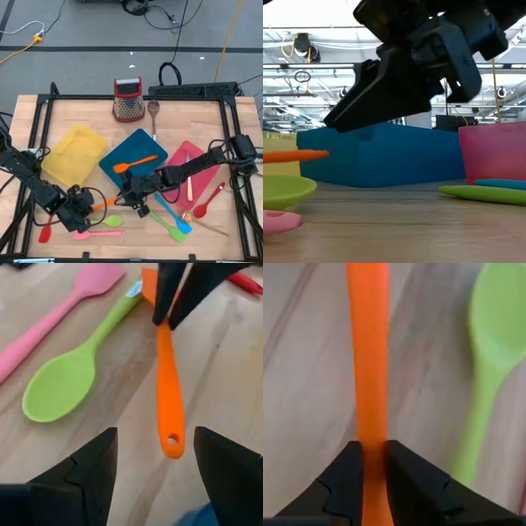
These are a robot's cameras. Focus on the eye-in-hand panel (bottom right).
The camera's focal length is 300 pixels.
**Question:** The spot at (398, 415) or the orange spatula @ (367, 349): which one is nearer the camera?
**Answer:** The orange spatula @ (367, 349)

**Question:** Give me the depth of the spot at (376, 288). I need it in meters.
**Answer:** 0.095 m

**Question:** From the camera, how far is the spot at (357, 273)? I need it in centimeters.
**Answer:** 9.3 cm

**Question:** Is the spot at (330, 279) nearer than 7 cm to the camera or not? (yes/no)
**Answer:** No

